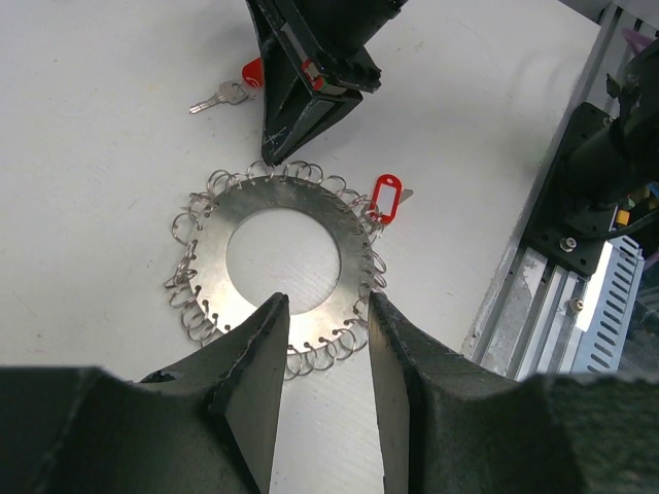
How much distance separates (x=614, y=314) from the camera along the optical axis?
35.6 cm

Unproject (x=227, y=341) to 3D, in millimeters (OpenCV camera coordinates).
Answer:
(-25, 22, 96)

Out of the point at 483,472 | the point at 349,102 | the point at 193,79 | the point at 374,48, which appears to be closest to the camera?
the point at 483,472

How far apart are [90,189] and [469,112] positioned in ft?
1.134

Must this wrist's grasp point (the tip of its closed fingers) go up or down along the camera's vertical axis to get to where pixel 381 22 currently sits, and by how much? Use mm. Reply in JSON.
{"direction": "up", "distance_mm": 163}

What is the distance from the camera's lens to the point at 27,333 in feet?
0.841

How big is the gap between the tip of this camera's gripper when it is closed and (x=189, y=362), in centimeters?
7.3

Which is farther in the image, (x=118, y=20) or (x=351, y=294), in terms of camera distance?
(x=118, y=20)

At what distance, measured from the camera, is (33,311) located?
0.858 ft

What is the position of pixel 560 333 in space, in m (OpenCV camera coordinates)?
(0.194, 0.070, 0.337)

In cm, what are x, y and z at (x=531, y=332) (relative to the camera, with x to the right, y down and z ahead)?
(16.8, 6.8, 33.3)

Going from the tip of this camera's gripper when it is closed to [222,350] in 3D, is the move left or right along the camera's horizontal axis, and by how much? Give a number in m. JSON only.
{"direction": "left", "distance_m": 0.024}

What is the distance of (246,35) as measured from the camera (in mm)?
378

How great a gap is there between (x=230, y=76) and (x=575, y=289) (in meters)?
0.361

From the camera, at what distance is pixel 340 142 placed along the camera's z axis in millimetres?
357

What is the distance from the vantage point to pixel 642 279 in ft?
1.240

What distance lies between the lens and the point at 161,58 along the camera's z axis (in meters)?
0.350

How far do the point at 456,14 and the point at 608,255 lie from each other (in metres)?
0.304

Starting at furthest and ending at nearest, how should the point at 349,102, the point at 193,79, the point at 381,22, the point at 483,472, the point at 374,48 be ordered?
1. the point at 374,48
2. the point at 193,79
3. the point at 349,102
4. the point at 381,22
5. the point at 483,472

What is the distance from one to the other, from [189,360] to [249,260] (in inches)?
8.71

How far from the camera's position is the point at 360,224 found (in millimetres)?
328

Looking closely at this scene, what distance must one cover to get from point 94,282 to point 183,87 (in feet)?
0.589

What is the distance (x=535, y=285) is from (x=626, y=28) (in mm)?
392

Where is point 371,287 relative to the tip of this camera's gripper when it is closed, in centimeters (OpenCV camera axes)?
(3.2, 1.0, 16.4)

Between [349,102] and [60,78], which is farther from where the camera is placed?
[60,78]

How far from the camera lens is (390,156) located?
36.3 centimetres
